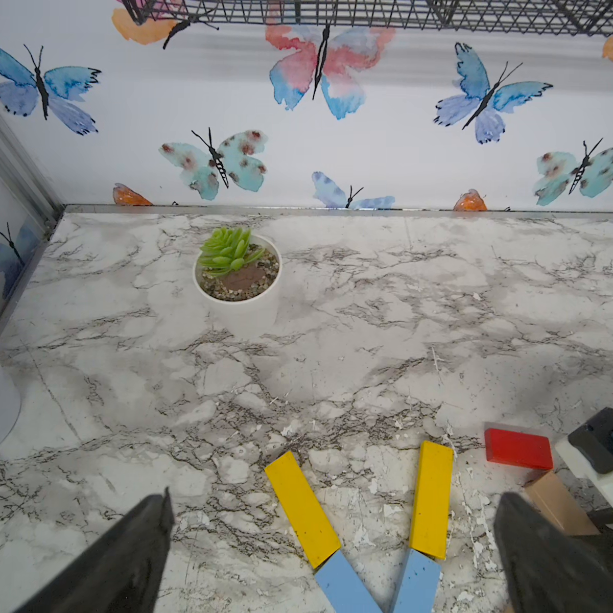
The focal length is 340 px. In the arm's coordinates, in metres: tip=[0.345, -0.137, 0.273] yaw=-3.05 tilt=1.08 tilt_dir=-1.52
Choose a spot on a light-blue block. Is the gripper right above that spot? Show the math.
Light-blue block: at (339, 582)
Where the gripper would land: (302, 547)
Gap right in the image ≈ 0.032 m
Gap up in the image ≈ -0.023 m
Image right, in the arm's axes = (cos(yaw), sin(yaw)) = (cos(-3.05), sin(-3.05)) = (-0.996, -0.091)
Image up, in the arm's axes = (-sin(yaw), cos(yaw)) = (0.091, -0.996)
Move = gap right × image right + gap up × image up = 0.032 × (-0.996, -0.091) + (-0.023) × (0.091, -0.996) = (-0.034, 0.020) m
Goal = tip + move = (0.345, -0.137) + (-0.034, 0.020) = (0.311, -0.117) m
Distance to move = √((-0.034)² + 0.020²) = 0.039 m
Lined up (within 0.02 m)? 0.039 ≥ 0.02, so no
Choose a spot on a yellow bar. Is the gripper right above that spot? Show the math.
Yellow bar: at (298, 501)
Where the gripper would land: (302, 547)
Gap right in the image ≈ -0.005 m
Gap up in the image ≈ 0.034 m
Image right, in the arm's axes = (cos(yaw), sin(yaw)) = (cos(-3.05), sin(-3.05)) = (-0.996, -0.091)
Image up, in the arm's axes = (-sin(yaw), cos(yaw)) = (0.091, -0.996)
Move = gap right × image right + gap up × image up = -0.005 × (-0.996, -0.091) + 0.034 × (0.091, -0.996) = (0.008, -0.033) m
Goal = tip + move = (0.345, -0.137) + (0.008, -0.033) = (0.353, -0.170) m
Distance to move = √(0.008² + (-0.033)²) = 0.034 m
Lined up (within 0.02 m)? 0.034 ≥ 0.02, so no
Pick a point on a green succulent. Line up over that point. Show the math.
Green succulent: at (227, 254)
Where the gripper would land: (302, 547)
Gap right in the image ≈ -0.085 m
Gap up in the image ≈ 0.224 m
Image right, in the arm's axes = (cos(yaw), sin(yaw)) = (cos(-3.05), sin(-3.05)) = (-0.996, -0.091)
Image up, in the arm's axes = (-sin(yaw), cos(yaw)) = (0.091, -0.996)
Move = gap right × image right + gap up × image up = -0.085 × (-0.996, -0.091) + 0.224 × (0.091, -0.996) = (0.105, -0.215) m
Goal = tip + move = (0.345, -0.137) + (0.105, -0.215) = (0.450, -0.352) m
Distance to move = √(0.105² + (-0.215)²) = 0.239 m
Lined up before moving (within 0.02 m)? 0.239 ≥ 0.02, so no
